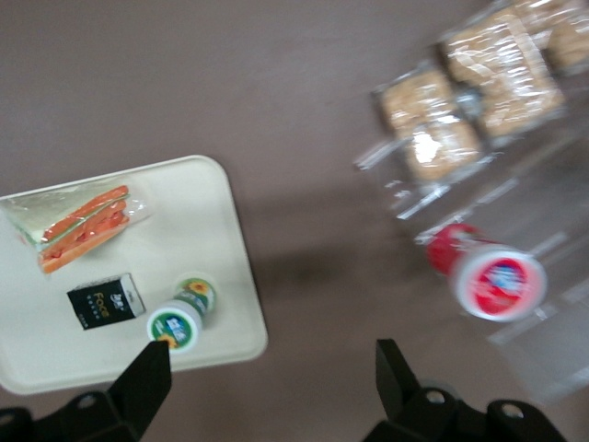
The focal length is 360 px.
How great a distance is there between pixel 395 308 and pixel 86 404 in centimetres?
39.7

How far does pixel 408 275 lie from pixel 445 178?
0.444ft

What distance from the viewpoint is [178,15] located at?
371 mm

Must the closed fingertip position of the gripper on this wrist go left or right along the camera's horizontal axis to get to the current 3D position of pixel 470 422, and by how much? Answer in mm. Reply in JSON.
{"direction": "right", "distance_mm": 55}

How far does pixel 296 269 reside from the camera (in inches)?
17.22

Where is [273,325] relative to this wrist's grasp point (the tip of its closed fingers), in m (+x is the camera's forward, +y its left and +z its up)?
(0.303, 0.022, -0.081)

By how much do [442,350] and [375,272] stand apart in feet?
0.465

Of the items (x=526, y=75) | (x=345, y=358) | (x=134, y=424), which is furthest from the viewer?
(x=345, y=358)

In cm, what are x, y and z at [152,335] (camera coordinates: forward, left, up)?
(37.1, 15.4, -12.0)

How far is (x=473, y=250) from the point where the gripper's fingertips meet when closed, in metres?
0.179

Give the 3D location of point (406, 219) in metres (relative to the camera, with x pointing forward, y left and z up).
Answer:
(0.415, -0.126, 0.002)

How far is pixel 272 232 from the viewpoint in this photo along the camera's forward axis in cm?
42.7

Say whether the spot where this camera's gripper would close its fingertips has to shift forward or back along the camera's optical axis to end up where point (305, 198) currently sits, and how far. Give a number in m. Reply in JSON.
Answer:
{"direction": "forward", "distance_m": 0.260}

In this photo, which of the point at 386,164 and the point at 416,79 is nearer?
the point at 416,79

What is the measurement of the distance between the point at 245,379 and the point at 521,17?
0.513 m

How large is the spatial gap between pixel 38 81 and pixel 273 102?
0.873 feet

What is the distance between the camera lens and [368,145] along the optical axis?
1.300 ft

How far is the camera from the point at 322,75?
0.380m

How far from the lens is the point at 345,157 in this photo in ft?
1.315

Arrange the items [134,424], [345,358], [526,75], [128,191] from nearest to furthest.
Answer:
1. [134,424]
2. [526,75]
3. [128,191]
4. [345,358]

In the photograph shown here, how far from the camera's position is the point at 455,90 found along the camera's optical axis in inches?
14.16

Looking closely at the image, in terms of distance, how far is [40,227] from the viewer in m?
0.336

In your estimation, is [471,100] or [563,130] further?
[563,130]

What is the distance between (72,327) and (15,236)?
136 mm

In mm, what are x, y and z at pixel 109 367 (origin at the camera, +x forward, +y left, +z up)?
(479, 258, -199)

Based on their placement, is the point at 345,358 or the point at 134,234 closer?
the point at 134,234

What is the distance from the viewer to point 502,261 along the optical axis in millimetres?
245
